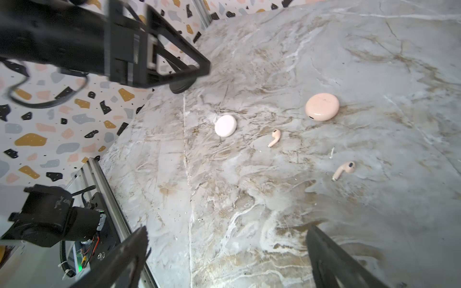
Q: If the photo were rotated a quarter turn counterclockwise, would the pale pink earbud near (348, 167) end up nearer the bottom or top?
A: top
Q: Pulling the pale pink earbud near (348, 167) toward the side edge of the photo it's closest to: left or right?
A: right
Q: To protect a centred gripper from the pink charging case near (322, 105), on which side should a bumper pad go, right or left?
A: right
